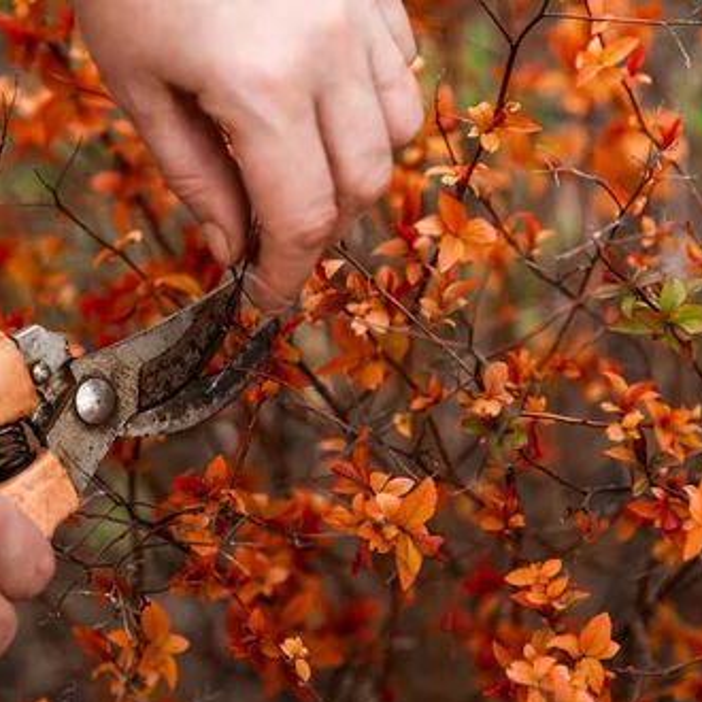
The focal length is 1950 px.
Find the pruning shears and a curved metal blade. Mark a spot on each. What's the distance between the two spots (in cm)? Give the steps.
Pruning shears: pixel (60, 411), depth ≈ 58.7 cm
Curved metal blade: pixel (141, 377), depth ≈ 60.0 cm
Difference in the image plane ≈ 2.7 cm
Depth difference = 60.0 - 58.7 = 1.3 cm
Total distance = √(difference in the image plane² + depth difference²) = √(2.7² + 1.3²) = 3.0 cm
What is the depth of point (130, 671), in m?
0.640
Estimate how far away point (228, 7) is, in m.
0.573
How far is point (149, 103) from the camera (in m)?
0.607
